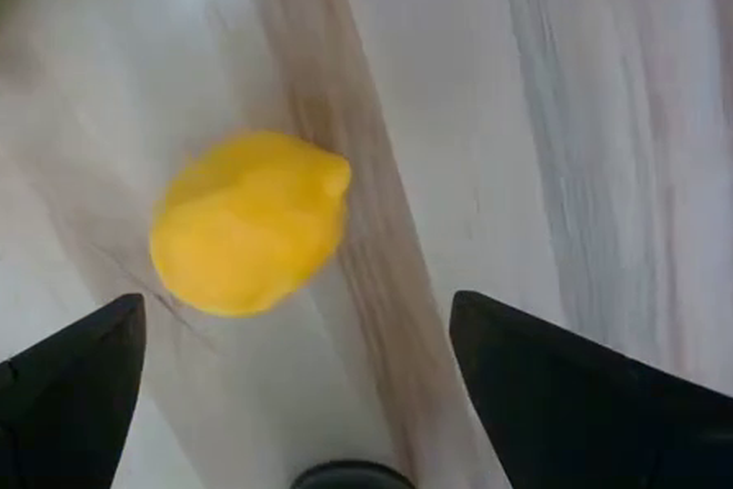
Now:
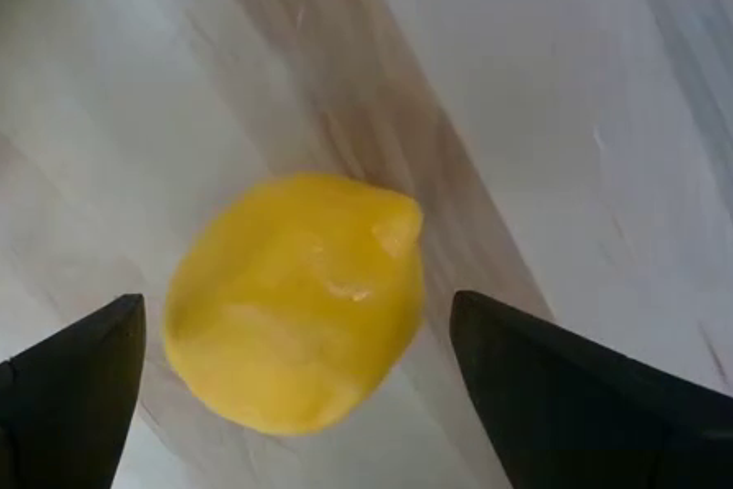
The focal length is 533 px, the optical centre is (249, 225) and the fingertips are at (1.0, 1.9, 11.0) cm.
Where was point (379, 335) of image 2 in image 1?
[309, 252]
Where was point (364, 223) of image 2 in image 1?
[315, 173]
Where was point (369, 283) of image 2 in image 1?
[311, 214]
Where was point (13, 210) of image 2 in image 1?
[30, 119]
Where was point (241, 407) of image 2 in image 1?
[198, 291]
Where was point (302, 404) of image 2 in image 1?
[246, 294]
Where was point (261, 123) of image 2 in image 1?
[247, 89]
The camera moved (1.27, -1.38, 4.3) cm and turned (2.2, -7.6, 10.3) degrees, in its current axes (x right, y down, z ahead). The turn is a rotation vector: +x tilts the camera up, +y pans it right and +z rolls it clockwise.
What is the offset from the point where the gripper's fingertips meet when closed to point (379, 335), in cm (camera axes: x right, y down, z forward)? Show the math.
In image 1: (309, 252)
Lens distortion: small
With the camera's turn undone = (309, 252) rotated by (-2.2, 7.6, -10.3) degrees = (388, 255)
Parallax in y = 255 − 335 = -80 px
Pixels from centre = 255 − 225 = 30 px
Depth = (focal length × move down − pixels from centre × move ahead) / parallax = (533 × (-1.38) − 30 × 4.3) / (-80) = (-735.54 − 129) / (-80) = -864.54 / (-80) = 10.8 cm
Right of the camera = (x − centre x) × depth / focal length = (379 − 249) × 10.8 / 533 = 2.6 cm
Down from the camera = (y − centre y) × depth / focal length = (335 − 225) × 10.8 / 533 = 2.2 cm
From the fingertips = (right, down, depth) − fingertips = (2.6, 2.2, 10.8) − (1.0, 1.9, 11.0) = (1.6, 0.3, -0.2) cm
Between the fingers? yes
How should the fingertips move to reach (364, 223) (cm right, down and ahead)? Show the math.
In image 1: (315, 173)
Lens distortion: small
With the camera's turn undone = (315, 173) rotated by (-2.2, 7.6, -10.3) degrees = (379, 175)
Parallax in y = 175 − 223 = -48 px
Pixels from centre = 175 − 225 = -50 px
Depth = (focal length × move down − pixels from centre × move ahead) / parallax = (533 × (-1.38) − (-50) × 4.3) / (-48) = (-735.54 − (-215)) / (-48) = -520.54 / (-48) = 10.8 cm
Right of the camera = (x − centre x) × depth / focal length = (364 − 249) × 10.8 / 533 = 2.3 cm
Down from the camera = (y − centre y) × depth / focal length = (223 − 225) × 10.8 / 533 = 0.0 cm
From the fingertips = (right, down, depth) − fingertips = (2.3, 0.0, 10.8) − (1.0, 1.9, 11.0) = (1.3, -1.9, -0.2) cm
Between the fingers? no
